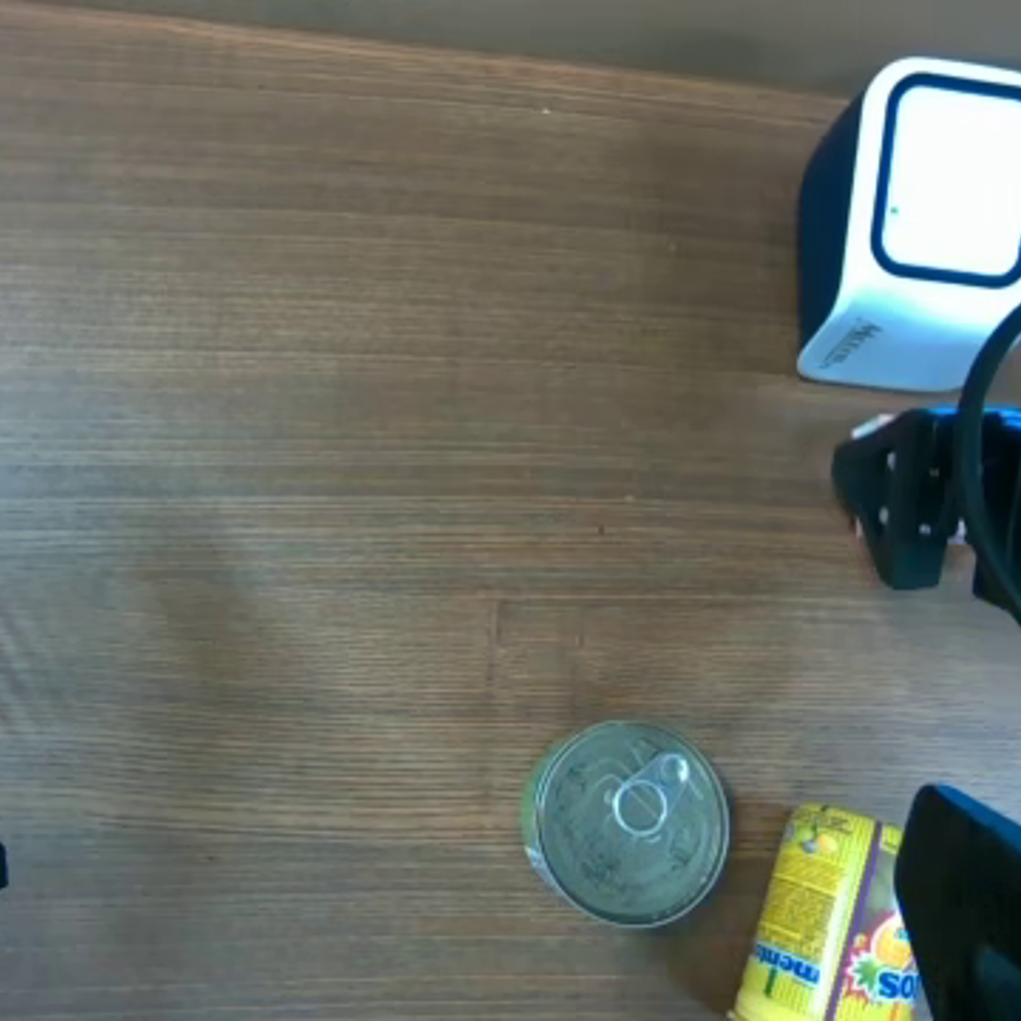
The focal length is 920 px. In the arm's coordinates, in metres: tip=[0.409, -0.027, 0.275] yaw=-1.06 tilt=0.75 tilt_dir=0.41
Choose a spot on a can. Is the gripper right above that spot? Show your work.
Can: pixel (625, 806)
Going straight down, the gripper lands at: (368, 796)
Error right in the image ≈ 0.097 m
Error up in the image ≈ -0.003 m
Image right, in the arm's axes = (cos(yaw), sin(yaw)) = (cos(-1.06), sin(-1.06)) = (0.489, -0.872)
Image up, in the arm's axes = (-sin(yaw), cos(yaw)) = (0.872, 0.489)
Move = error right × image right + error up × image up = 0.097 × (0.489, -0.872) + (-0.003) × (0.872, 0.489) = (0.045, -0.086) m
Target = tip + move = (0.409, -0.027) + (0.045, -0.086) = (0.454, -0.113) m
Distance to move = √(0.045² + (-0.086)²) = 0.097 m
Lined up (within 0.02 m)? 0.097 ≥ 0.02, so no
